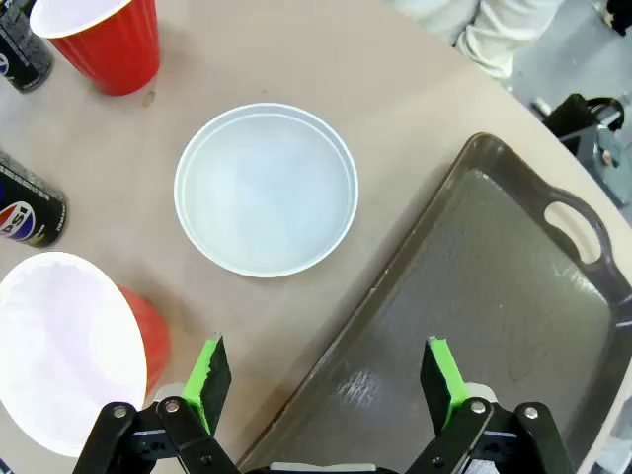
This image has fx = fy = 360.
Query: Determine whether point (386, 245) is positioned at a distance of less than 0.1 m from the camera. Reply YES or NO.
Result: NO
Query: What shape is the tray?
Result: Rectangular with rounded corners
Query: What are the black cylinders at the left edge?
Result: They are Pepsi cans.
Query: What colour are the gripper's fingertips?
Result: Bright green
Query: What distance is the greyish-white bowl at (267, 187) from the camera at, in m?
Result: The camera is 0.258 m from the greyish-white bowl at (267, 187).
